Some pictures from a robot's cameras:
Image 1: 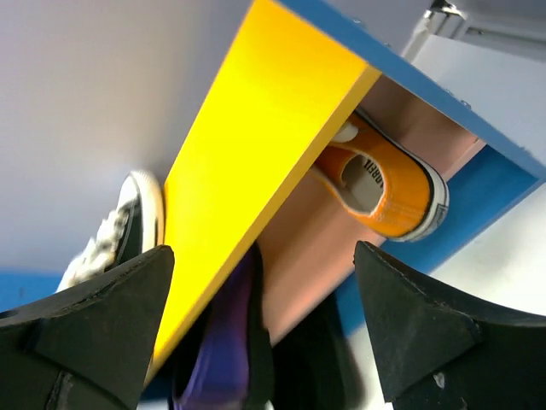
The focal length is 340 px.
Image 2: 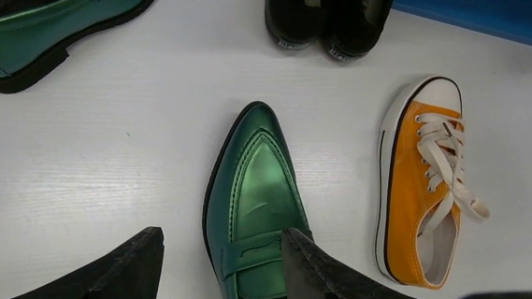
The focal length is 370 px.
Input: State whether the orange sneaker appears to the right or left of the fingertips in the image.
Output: Right
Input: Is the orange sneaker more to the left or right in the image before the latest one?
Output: Right
